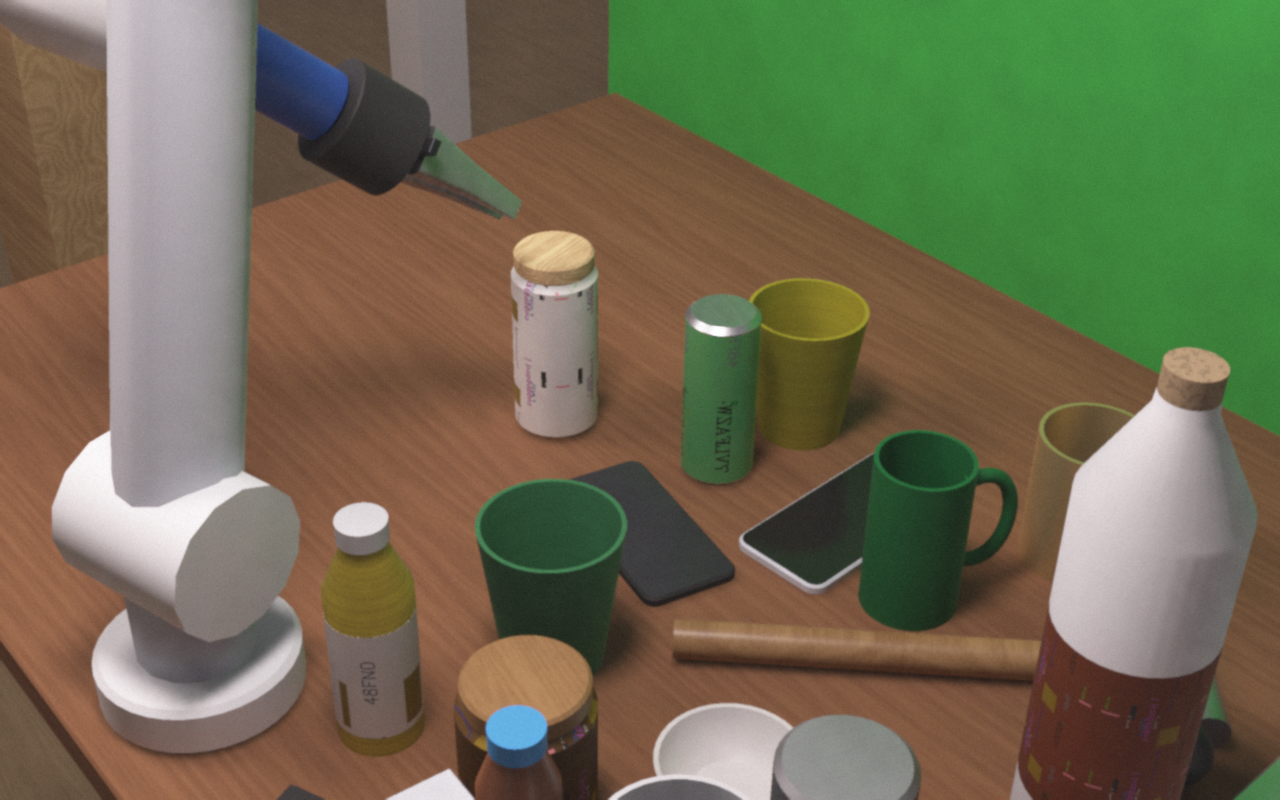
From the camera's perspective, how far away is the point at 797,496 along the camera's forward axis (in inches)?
47.20

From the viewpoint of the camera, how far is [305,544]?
1.15 meters

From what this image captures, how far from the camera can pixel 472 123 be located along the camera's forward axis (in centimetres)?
348.9

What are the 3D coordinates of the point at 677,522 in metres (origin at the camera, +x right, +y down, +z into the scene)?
(0.026, 0.085, 1.159)

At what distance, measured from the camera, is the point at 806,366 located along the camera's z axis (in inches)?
46.91

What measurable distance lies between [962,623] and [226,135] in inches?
22.07

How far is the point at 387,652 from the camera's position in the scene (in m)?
0.94

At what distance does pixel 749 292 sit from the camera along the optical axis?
4.718 ft

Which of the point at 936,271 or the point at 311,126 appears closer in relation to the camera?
the point at 311,126

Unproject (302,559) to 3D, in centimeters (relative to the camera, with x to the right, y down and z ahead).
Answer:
(-22.9, 10.8, 113.3)

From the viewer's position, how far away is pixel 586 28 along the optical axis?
393.5cm

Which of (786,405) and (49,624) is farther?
(786,405)

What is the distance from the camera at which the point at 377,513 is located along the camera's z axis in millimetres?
922

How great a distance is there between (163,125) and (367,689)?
337mm

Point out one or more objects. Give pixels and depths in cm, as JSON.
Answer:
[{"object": "mug", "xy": [924, 528], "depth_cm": 103.3}, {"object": "bottle", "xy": [1140, 599], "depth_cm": 80.0}]

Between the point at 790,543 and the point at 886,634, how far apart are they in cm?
12.3

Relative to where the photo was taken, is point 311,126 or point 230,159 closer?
point 230,159

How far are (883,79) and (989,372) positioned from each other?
0.973 feet
